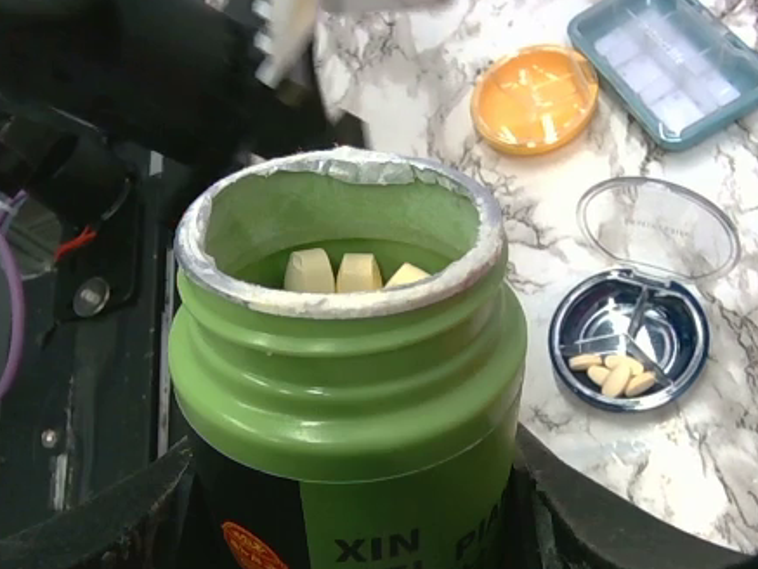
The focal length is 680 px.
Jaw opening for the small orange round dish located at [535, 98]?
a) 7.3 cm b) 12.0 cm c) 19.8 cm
a
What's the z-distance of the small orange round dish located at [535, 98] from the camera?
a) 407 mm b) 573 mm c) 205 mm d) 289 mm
a
